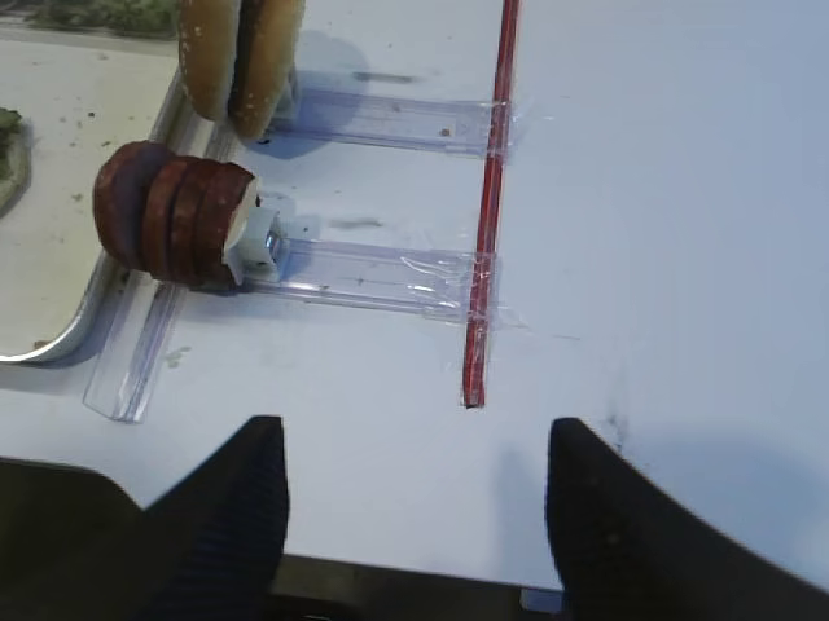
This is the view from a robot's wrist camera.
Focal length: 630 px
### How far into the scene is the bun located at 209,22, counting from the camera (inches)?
11.8

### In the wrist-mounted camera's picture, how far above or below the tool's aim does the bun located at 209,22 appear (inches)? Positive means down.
-3.2

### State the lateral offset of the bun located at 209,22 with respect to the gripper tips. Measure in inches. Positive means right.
-3.8

